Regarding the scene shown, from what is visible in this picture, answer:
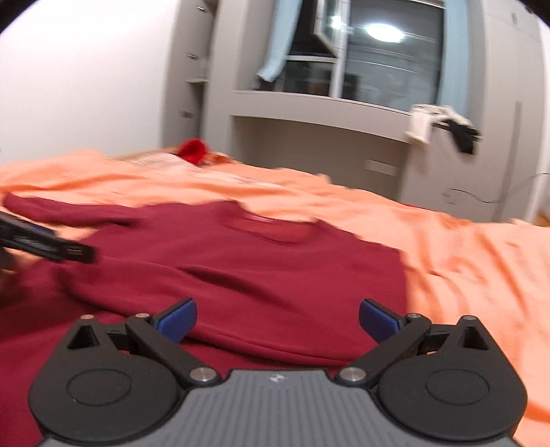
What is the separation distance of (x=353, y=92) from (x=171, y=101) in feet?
5.67

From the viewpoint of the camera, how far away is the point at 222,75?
1.75 meters

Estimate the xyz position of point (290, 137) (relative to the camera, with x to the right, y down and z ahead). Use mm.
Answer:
(106, -977, 2300)

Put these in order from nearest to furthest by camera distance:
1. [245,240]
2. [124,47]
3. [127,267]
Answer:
[127,267] < [245,240] < [124,47]

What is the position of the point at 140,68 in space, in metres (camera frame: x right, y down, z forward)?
(-1.094, -1.344, 1.447)

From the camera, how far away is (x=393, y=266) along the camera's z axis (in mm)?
302

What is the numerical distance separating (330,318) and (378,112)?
5.411 ft

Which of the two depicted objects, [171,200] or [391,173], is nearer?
[171,200]

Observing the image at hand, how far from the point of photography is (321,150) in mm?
2235

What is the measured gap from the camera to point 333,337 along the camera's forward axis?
0.699 ft

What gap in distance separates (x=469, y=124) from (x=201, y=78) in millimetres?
2296

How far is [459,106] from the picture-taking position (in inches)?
58.74

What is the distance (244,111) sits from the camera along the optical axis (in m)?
1.81

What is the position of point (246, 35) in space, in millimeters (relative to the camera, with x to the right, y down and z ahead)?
(-273, -1712, 1618)

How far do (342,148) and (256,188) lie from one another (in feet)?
5.93

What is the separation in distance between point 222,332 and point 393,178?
2.22 meters

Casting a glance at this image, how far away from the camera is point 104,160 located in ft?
2.34

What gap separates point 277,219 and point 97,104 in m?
1.79

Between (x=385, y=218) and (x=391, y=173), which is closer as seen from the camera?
(x=385, y=218)

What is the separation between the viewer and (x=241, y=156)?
220.5 centimetres

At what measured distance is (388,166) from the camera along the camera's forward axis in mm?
2038

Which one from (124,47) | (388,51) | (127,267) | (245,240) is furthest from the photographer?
(388,51)

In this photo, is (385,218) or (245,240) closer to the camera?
(245,240)
